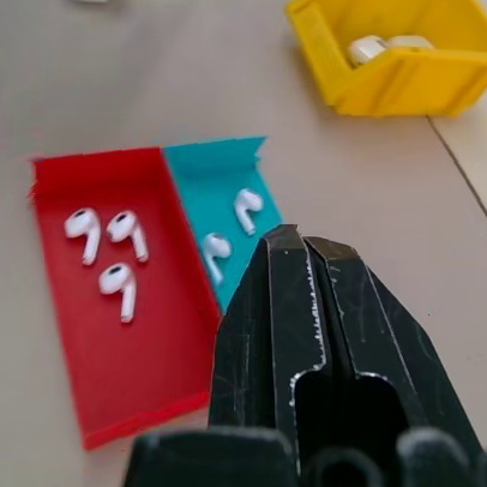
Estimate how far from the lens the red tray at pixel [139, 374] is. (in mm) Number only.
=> 238
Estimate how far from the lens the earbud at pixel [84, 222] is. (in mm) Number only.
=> 267
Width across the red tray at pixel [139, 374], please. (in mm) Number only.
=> 79
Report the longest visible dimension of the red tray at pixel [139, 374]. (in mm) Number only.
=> 148
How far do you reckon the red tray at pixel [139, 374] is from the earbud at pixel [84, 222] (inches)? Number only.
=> 3.6
